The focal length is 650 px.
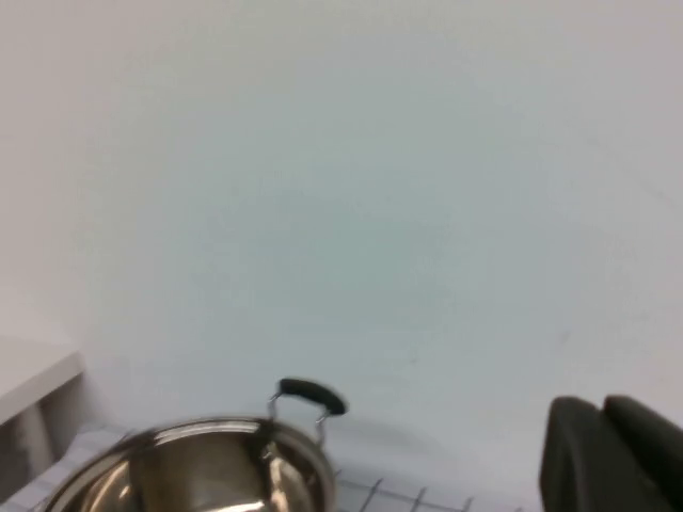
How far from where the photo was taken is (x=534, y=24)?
1.572 ft

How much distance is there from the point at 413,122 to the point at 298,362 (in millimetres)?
286

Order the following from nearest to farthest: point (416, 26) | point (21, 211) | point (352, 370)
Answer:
point (416, 26) → point (352, 370) → point (21, 211)

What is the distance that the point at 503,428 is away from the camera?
605 mm

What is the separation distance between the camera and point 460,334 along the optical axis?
1.937 feet

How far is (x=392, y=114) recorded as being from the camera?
544 millimetres

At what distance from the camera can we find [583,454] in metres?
0.093

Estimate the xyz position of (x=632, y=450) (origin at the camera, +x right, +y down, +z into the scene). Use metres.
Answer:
(0.045, 0.028, 0.100)

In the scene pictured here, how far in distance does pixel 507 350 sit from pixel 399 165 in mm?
189

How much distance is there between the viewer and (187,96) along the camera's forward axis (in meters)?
0.625

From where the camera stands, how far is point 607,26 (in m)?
0.459

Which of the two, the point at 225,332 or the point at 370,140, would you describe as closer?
the point at 370,140

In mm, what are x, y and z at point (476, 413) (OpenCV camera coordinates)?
(129, 135, 612)

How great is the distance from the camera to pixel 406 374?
2.073 ft

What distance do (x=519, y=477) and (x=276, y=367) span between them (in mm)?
268

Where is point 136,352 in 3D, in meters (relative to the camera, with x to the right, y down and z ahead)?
(-0.247, 0.100, 0.790)

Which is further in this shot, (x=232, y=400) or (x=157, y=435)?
(x=232, y=400)

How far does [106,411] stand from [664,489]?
0.848 m

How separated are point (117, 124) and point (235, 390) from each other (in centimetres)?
31.9

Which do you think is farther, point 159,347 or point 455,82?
point 159,347

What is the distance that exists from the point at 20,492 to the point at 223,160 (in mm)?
419

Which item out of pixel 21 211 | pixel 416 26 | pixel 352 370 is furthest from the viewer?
pixel 21 211

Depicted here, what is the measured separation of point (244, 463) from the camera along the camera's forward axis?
0.597 meters
